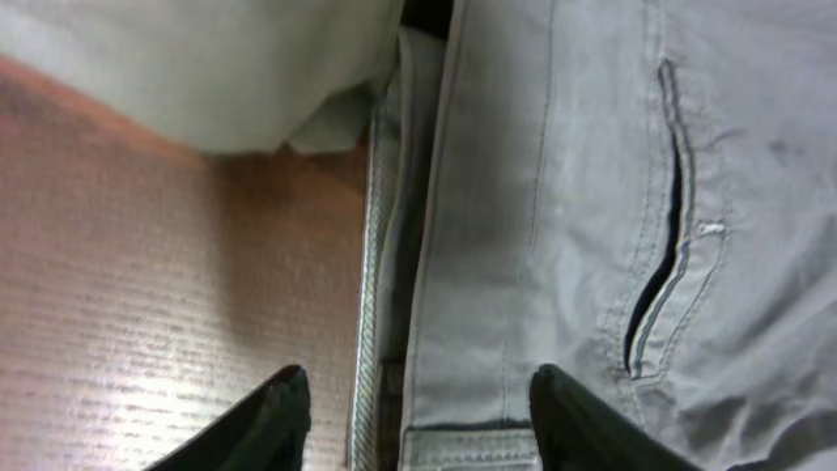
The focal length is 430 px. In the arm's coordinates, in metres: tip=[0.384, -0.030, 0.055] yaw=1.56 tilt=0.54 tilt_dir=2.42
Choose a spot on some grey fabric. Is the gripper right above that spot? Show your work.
Grey fabric: at (219, 69)
Where the gripper would land: (354, 320)
Offset right in the picture ≈ -0.042 m
Offset up in the picture ≈ 0.076 m
Picture right, in the arm's axes = (cos(yaw), sin(yaw)) = (cos(1.56), sin(1.56)) = (0.011, 1.000)
Picture up, in the arm's axes = (-sin(yaw), cos(yaw)) = (-1.000, 0.011)
Move = offset right · picture right + offset up · picture up = -0.042 · (0.011, 1.000) + 0.076 · (-1.000, 0.011) = (-0.076, -0.041) m
Target = tip + move = (0.384, -0.030) + (-0.076, -0.041) = (0.308, -0.071) m
Distance to move = √((-0.076)² + (-0.041)²) = 0.086 m
Lined up (within 0.02 m)? 0.086 ≥ 0.02, so no
